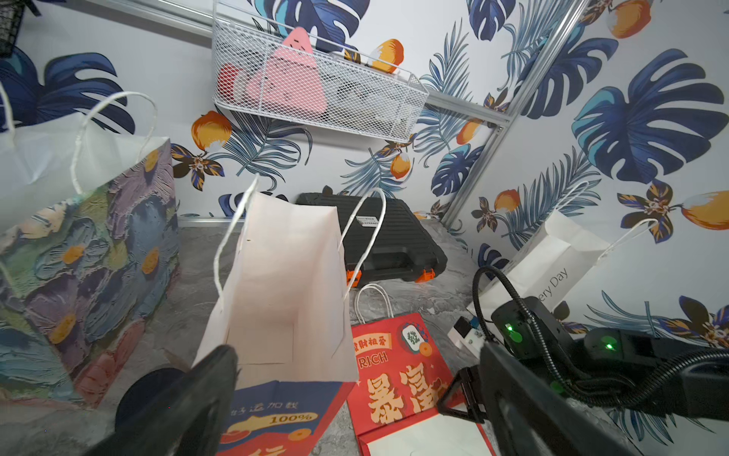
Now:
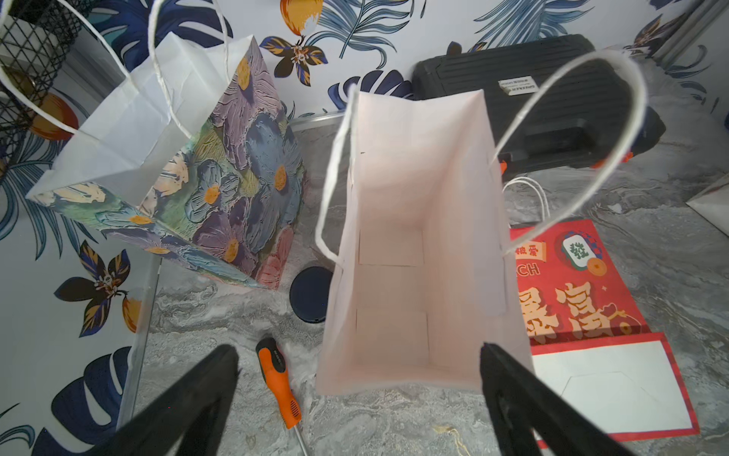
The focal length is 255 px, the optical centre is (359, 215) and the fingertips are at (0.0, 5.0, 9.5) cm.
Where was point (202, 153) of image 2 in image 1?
[85, 210]
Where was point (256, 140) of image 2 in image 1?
[140, 217]
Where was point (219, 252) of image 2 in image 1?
[47, 326]
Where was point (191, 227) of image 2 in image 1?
[32, 283]
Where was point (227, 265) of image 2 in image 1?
[44, 351]
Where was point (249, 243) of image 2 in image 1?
[88, 326]
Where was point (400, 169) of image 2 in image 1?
[279, 258]
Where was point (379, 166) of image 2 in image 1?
[261, 255]
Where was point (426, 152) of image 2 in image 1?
[300, 245]
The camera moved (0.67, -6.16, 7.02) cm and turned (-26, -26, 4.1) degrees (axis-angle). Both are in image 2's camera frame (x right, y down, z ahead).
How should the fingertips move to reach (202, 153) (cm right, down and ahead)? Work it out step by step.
Match in image 1: (85, 210)
Lens distortion: small
With the camera's turn undone = (85, 210) rotated by (26, 26, -4.1) degrees = (246, 116)
Disparity in x = 246 - 202 = 44 px
Pixels from centre = 246 - 359 = -113 px
Depth = (focal length · move right - pixels from centre · move ahead) / disparity = (255 · 0.67 - (-113) · 7.02) / 44 = (170.85 - (-793.26)) / 44 = 964.11 / 44 = 21.9 cm
Right of the camera ≈ -13.4 cm
Down from the camera ≈ -5.0 cm
Offset = (right, down, depth) - fingertips = (-13.4, -5.0, 21.9) - (0.0, 5.0, 9.5) = (-13.4, -10.0, 12.4) cm
Between the fingers? no
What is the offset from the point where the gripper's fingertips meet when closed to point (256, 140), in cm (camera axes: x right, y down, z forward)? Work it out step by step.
Match in image 1: (140, 217)
Lens distortion: small
With the camera's turn undone = (140, 217) rotated by (26, 26, -4.1) degrees = (281, 116)
Disparity in x = 281 - 256 = 25 px
Pixels from centre = 281 - 359 = -78 px
Depth = (focal length · move right - pixels from centre · move ahead) / disparity = (255 · 0.67 - (-78) · 7.02) / 25 = (170.85 - (-547.56)) / 25 = 718.41 / 25 = 28.7 cm
Right of the camera ≈ -11.6 cm
Down from the camera ≈ -7.9 cm
Offset = (right, down, depth) - fingertips = (-11.6, -7.9, 28.7) - (0.0, 5.0, 9.5) = (-11.6, -12.9, 19.2) cm
Between the fingers? no
